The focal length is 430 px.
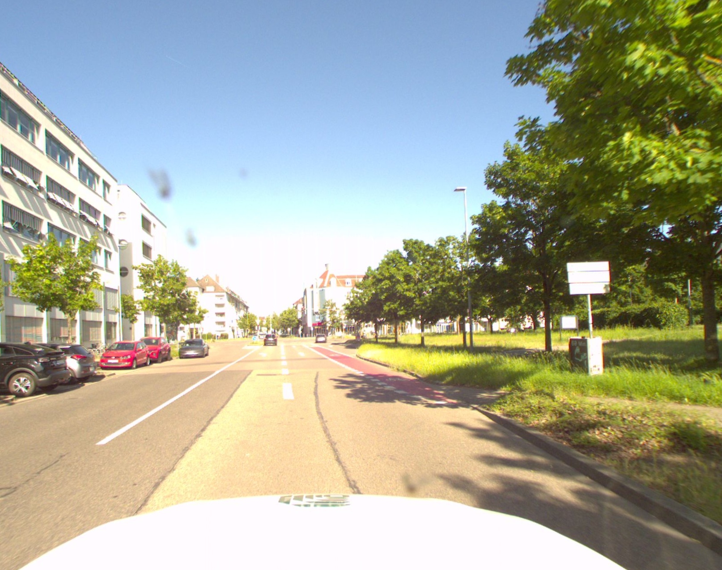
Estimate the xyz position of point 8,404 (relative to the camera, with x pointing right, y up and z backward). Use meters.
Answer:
(-8.85, -2.91, -9.61)

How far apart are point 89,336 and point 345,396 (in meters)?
36.5

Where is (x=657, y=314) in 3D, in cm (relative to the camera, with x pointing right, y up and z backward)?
(2070, -227, -3369)

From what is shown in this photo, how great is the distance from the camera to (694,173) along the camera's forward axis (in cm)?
486

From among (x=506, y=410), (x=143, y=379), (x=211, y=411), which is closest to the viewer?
(x=506, y=410)

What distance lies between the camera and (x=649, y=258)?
1551 centimetres

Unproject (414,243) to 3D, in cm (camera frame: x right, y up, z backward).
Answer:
(410, 322, -3714)

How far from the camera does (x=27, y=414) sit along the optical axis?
812 centimetres

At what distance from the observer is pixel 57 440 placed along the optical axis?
588 cm

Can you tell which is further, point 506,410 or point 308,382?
point 308,382

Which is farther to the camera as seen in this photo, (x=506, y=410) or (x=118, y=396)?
(x=118, y=396)

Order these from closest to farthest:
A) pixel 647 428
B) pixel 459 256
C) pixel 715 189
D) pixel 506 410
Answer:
1. pixel 647 428
2. pixel 715 189
3. pixel 506 410
4. pixel 459 256

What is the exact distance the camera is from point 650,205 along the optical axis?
6071 mm

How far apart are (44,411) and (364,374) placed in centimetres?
1035

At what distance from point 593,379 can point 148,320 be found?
56.1 meters

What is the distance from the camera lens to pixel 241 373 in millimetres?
16590

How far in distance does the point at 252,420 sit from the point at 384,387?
5389 millimetres

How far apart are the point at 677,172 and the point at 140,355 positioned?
74.9 ft

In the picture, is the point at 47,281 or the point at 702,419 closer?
the point at 702,419

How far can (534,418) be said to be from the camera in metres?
6.88

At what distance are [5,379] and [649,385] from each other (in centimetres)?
1548

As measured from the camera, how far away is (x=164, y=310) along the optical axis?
3360 centimetres

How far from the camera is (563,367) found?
11.5 metres
